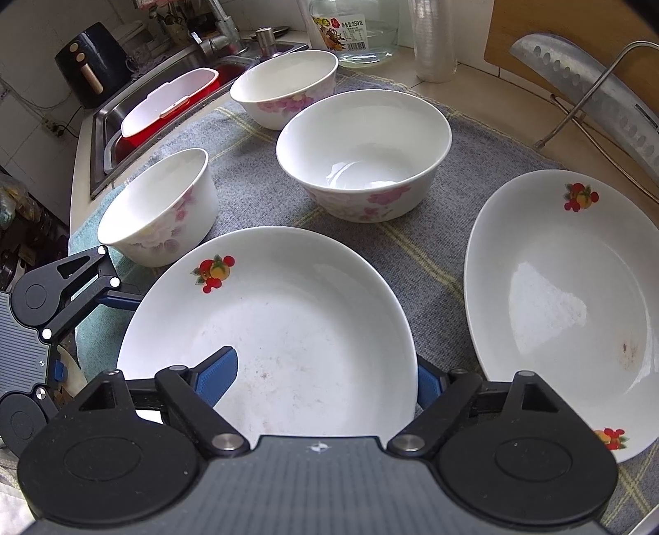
- the spot at pixel [431, 321] depth estimate (centimeters): 16
- depth at the spot at pixel [318, 412] (centimeters): 15
- the spot at pixel [564, 209] depth (centimeters): 16
- farther from lens, the spot at pixel [410, 150] or the spot at pixel [473, 79]: spot at pixel [473, 79]
- Euclidean the spot at pixel [564, 209]–the spot at pixel [421, 282] (centimeters): 12
